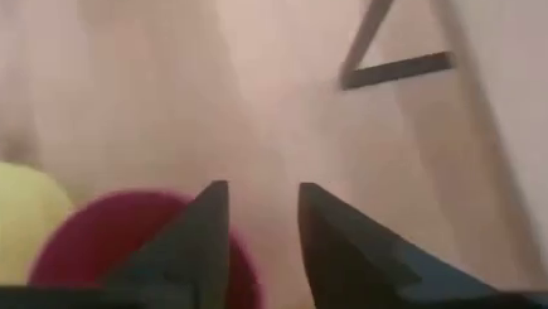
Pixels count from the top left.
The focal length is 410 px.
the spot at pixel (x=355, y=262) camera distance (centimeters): 7.3
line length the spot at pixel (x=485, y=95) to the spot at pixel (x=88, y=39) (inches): 10.5
